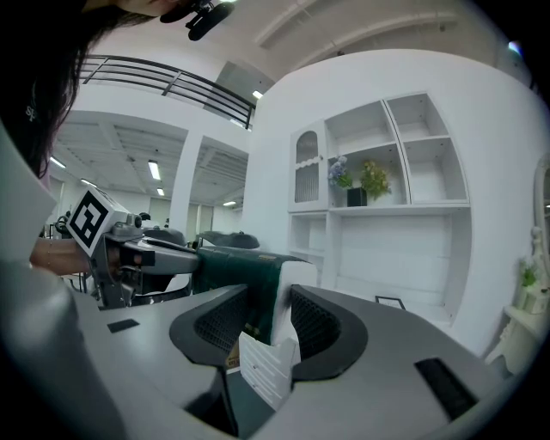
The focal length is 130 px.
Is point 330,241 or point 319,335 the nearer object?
point 319,335

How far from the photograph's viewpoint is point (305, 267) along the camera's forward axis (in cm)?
11.8

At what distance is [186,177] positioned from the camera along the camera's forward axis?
1.40 meters

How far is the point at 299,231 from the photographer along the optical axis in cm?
94.4

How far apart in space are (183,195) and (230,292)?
171.4 centimetres

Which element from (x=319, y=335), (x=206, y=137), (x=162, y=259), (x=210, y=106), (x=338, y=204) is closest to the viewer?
(x=319, y=335)

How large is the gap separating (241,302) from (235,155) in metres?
2.33

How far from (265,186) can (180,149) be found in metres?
2.01

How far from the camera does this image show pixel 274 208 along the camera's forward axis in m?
1.38

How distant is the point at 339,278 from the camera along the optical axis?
797 millimetres

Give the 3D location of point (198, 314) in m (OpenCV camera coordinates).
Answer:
(-0.042, 0.053, 0.057)

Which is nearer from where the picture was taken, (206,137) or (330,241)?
(330,241)

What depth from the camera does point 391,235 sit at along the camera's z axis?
60.4cm

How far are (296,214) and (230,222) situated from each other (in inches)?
243.60

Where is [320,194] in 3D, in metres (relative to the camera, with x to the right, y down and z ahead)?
(0.273, -0.142, 0.729)

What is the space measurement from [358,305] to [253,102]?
340.2cm

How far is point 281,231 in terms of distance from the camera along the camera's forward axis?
1269 mm

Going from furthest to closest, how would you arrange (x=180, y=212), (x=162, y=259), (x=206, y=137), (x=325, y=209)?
(x=206, y=137) → (x=180, y=212) → (x=325, y=209) → (x=162, y=259)

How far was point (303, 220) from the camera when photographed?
0.98m

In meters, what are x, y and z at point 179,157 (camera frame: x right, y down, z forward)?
(-2.054, -1.332, 2.295)

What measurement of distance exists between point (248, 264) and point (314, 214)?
0.70 meters

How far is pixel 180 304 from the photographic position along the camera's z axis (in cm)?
6.1

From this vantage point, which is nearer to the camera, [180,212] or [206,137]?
[180,212]
